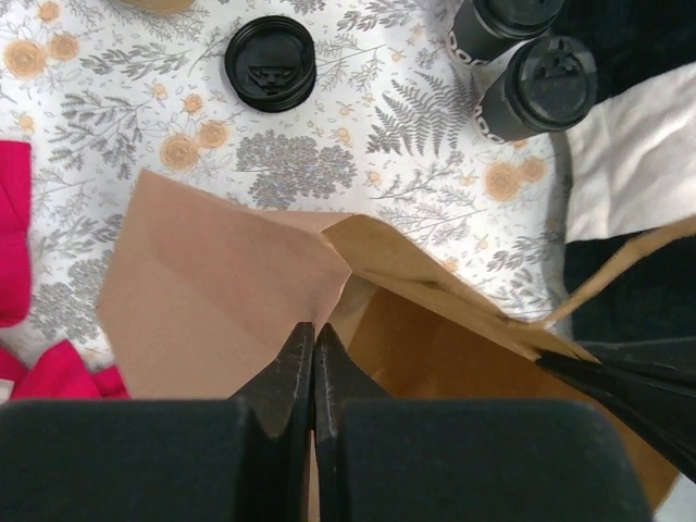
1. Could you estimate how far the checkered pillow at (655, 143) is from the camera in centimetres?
46.1
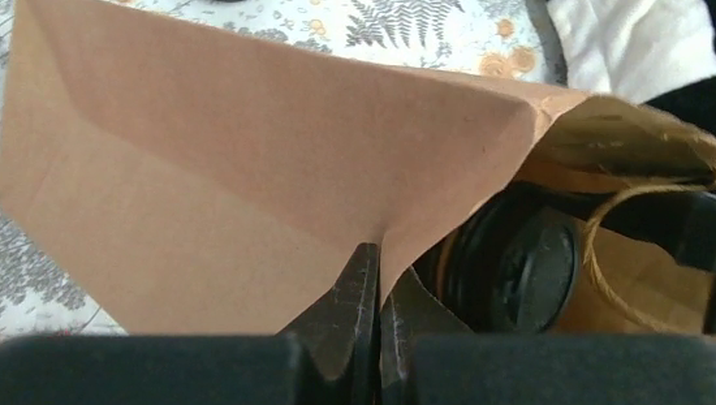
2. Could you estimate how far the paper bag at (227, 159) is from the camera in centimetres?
19.8
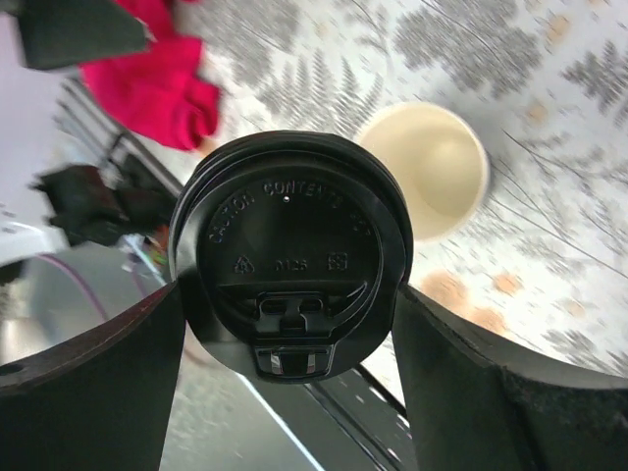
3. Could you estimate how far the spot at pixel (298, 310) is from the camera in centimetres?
14.2
